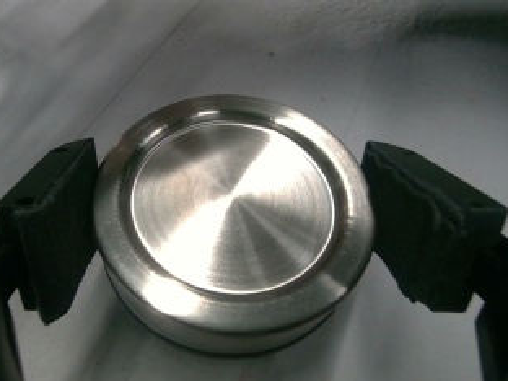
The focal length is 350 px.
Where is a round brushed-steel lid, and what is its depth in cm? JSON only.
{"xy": [233, 222], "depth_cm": 8.4}
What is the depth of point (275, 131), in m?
0.10
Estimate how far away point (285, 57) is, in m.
0.17
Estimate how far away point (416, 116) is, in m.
0.15
